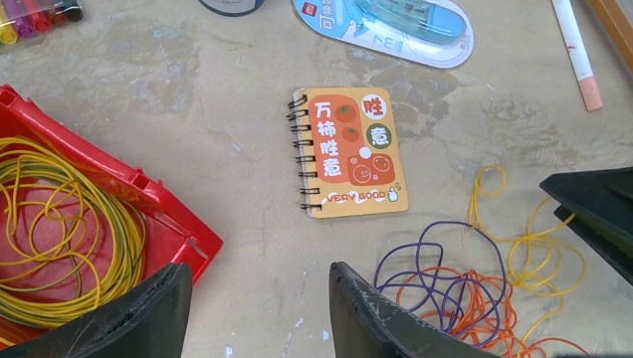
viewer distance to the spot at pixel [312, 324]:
12.3 in
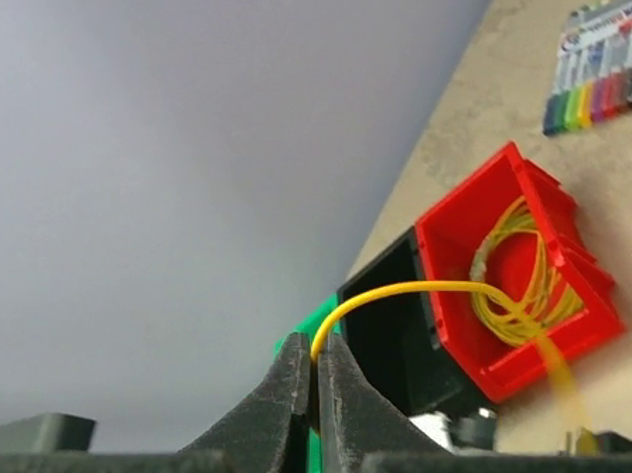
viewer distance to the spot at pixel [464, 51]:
33.3 in
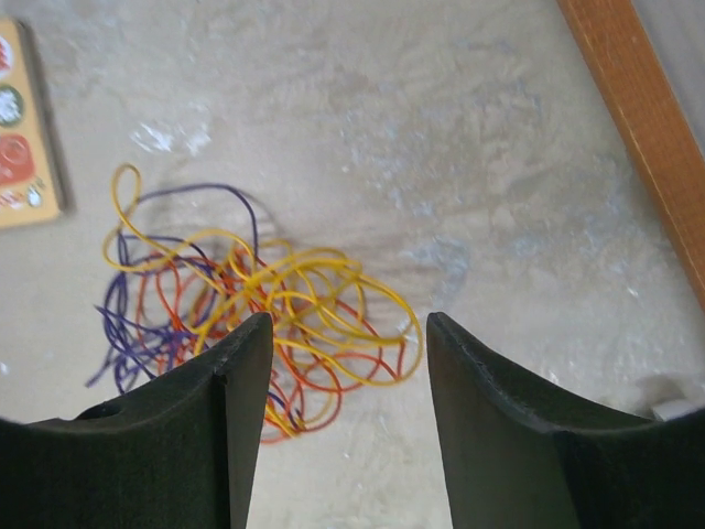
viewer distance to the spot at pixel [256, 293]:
9.8 in
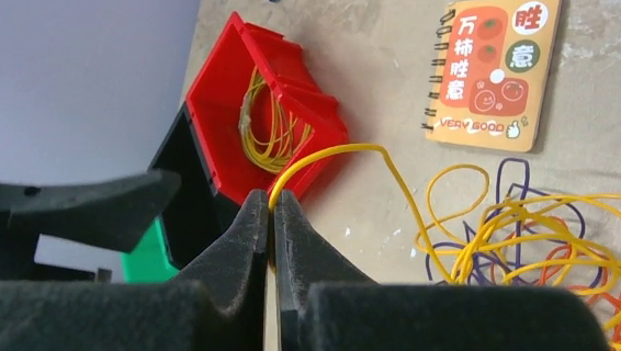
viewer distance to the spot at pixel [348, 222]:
16.9 in
